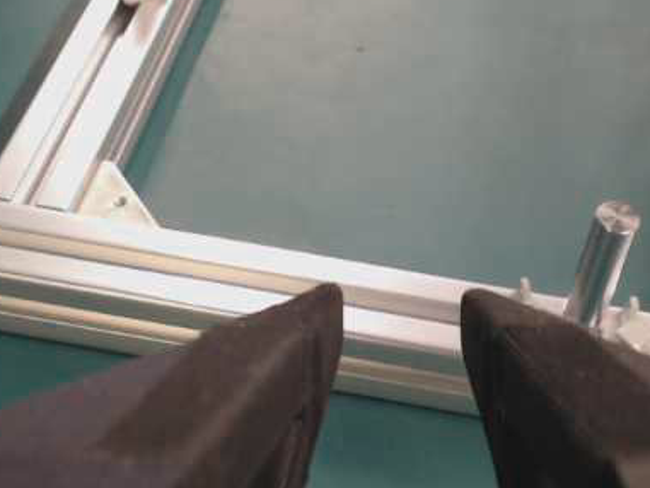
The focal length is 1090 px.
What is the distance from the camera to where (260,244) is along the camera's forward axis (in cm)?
38.4

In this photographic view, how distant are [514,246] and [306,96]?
0.356 feet

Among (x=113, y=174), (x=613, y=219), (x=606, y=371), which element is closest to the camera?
(x=606, y=371)

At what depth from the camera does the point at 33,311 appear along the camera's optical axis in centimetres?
34.4

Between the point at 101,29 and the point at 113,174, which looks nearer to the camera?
the point at 113,174

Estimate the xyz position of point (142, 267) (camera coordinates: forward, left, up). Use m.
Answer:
(0.347, 0.058, -0.007)

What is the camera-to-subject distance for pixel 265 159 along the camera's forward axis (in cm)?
41.2

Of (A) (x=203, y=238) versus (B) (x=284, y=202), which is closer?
(A) (x=203, y=238)

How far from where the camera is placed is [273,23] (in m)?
0.47

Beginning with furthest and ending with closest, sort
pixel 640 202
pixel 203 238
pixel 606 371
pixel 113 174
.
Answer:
pixel 640 202
pixel 113 174
pixel 203 238
pixel 606 371

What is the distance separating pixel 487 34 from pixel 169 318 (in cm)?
21.2

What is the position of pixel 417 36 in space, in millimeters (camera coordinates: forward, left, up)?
(468, -40, 89)

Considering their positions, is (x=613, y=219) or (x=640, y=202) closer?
(x=613, y=219)

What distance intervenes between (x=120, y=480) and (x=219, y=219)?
0.32 m

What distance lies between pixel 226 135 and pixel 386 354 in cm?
13.1

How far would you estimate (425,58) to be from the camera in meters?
0.46

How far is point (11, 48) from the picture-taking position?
449 millimetres

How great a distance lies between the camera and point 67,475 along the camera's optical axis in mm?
76

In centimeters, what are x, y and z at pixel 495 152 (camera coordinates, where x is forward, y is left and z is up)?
(42.2, -6.6, 3.6)

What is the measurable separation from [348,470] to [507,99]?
18.6cm

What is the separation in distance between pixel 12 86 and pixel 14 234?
0.352 ft

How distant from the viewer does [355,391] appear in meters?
0.34

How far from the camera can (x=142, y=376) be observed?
10.1 centimetres
